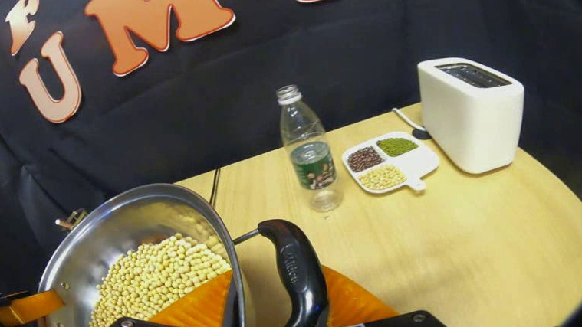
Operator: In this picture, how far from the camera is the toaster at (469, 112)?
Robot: It's about 26.5cm away.
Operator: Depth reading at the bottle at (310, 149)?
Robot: About 31.3cm from the camera.
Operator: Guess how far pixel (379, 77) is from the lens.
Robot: Depth: 58.6cm.
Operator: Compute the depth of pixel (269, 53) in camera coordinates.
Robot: It's 51.9cm away.
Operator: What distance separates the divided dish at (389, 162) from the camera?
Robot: 39.8cm from the camera.
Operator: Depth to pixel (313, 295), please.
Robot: Estimated at 9.4cm.
